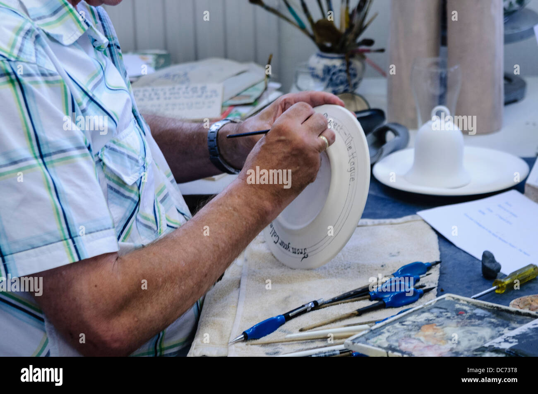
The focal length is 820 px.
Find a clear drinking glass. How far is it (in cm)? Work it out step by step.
Position in the image: (434, 86)
Edges: (419, 127), (439, 57)
Size in the image = √((439 − 419)² + (127 − 57)²) = 73 px
Physical size ≈ 12.4 cm
Distance from the camera = focal length × physical size / size in the image = 820 × 12.4 / 73 = 139.3 cm
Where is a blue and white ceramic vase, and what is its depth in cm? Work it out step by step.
Position in the image: (335, 72)
Edges: (308, 65), (362, 78)
Size in the image = √((362 − 308)² + (78 − 65)²) = 56 px
Physical size ≈ 10.4 cm
Distance from the camera = focal length × physical size / size in the image = 820 × 10.4 / 56 = 152.3 cm
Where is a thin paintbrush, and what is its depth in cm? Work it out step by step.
Position in the image: (374, 306)
Edges: (299, 330), (433, 288)
Size in the image = √((433 − 299)² + (330 − 288)²) = 140 px
Physical size ≈ 15.7 cm
Distance from the camera = focal length × physical size / size in the image = 820 × 15.7 / 140 = 92.0 cm
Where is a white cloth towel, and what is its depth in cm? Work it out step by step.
Position in the image: (298, 288)
Edges: (197, 331), (435, 236)
Size in the image = √((435 − 197)² + (331 − 236)²) = 256 px
Physical size ≈ 31.1 cm
Distance from the camera = focal length × physical size / size in the image = 820 × 31.1 / 256 = 99.6 cm
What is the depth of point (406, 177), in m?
1.214
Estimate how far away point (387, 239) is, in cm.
106.6
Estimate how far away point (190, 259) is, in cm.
89.5
